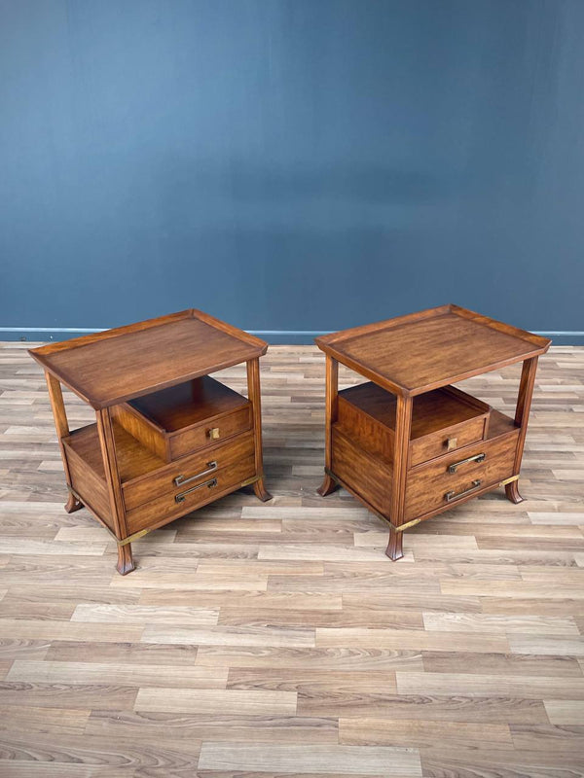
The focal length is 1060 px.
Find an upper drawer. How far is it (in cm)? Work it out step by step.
Position in the image: (428, 421)
Edge pixels: (337, 417), (487, 425)
Apparent size = √((487 - 337)² + (425 - 417)²) = 150 px
Actual size ≈ 50.2 cm
Depth = focal length · actual size / apparent size = 1060 · 50.2 / 150 = 354.7 cm
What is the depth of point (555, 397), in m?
4.588
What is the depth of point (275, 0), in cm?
452.7
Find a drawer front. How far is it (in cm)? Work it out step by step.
Position in the image: (187, 471)
Edge pixels: (124, 498), (253, 442)
Apparent size = √((253 - 124)² + (498 - 442)²) = 141 px
Actual size ≈ 46.9 cm
Depth = focal length · actual size / apparent size = 1060 · 46.9 / 141 = 352.6 cm
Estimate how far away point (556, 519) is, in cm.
371.4
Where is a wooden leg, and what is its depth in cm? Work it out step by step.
Position in the image: (399, 473)
Edge pixels: (393, 560), (405, 397)
Apparent size = √((405 - 393)² + (560 - 397)²) = 163 px
Actual size ≈ 52.4 cm
Depth = focal length · actual size / apparent size = 1060 · 52.4 / 163 = 340.8 cm
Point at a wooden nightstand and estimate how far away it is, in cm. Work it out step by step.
Position in the image: (156, 421)
Edge pixels: (117, 567), (206, 314)
Apparent size = √((206 - 117)² + (567 - 314)²) = 268 px
Actual size ≈ 89.6 cm
Depth = focal length · actual size / apparent size = 1060 · 89.6 / 268 = 354.4 cm
